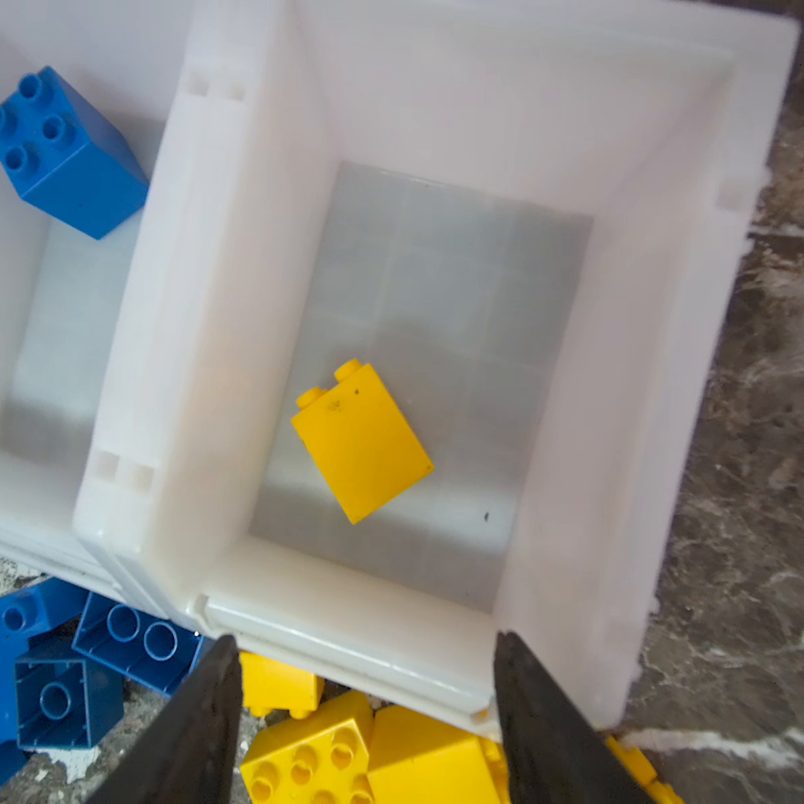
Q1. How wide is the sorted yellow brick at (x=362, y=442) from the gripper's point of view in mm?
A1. 32 mm

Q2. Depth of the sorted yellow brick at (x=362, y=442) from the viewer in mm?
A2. 147 mm

